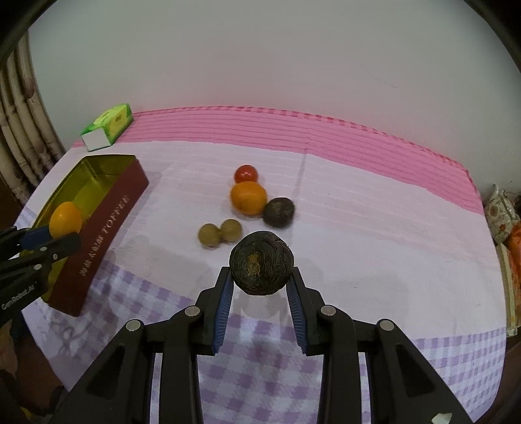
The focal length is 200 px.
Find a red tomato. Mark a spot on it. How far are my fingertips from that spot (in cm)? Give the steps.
Where the fingertips would meet: pixel (261, 276), depth ~ 12.9 cm
Red tomato: pixel (245, 173), depth ~ 24.1 cm
Ahead = object depth - fingertip depth = 24.1 - 12.9 = 11.2 cm
Right of the fingertips ~ -1.9 cm
Down from the fingertips ~ -9.6 cm
Total distance = sqrt(ahead**2 + right**2 + down**2) = sqrt(11.2**2 + (-1.9)**2 + (-9.6)**2) = 14.9 cm
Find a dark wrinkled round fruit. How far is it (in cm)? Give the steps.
Location: (261, 261)
Edges: (239, 286), (284, 241)
Size in the image = sqrt((284 - 239)**2 + (286 - 241)**2) = 64 px
Real size ~ 3.6 cm
Depth = focal length * real size / size in the image = 200 * 3.6 / 64 = 11.2 cm
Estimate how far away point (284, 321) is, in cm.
16.4
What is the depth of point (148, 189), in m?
0.264
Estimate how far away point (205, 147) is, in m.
0.318
